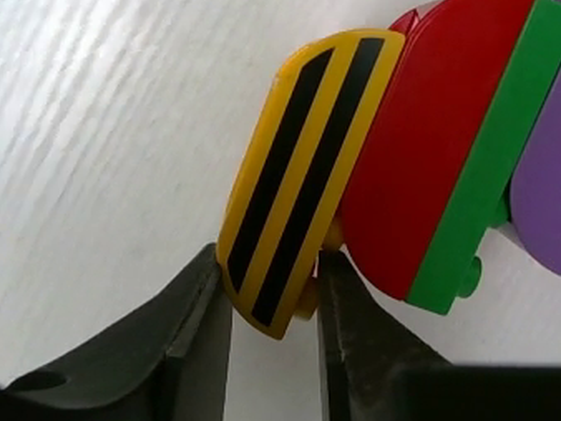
Q1. Of the two, pixel (533, 411) and pixel (380, 101), which is closest to the camera?
A1. Pixel (533, 411)

Q2. Tell me how far into the scene pixel (160, 101) sits, measured from the camera. I need it in inches.
A2. About 7.6 inches

Q3. Estimate the camera's range to pixel (324, 164). I need it in inches.
A3. About 4.8 inches

Q4. Report the depth value at pixel (400, 55). I need it in inches.
A4. About 4.7 inches

Q5. What distance is pixel (556, 85) from the camera at in inches?
A5. About 4.7 inches

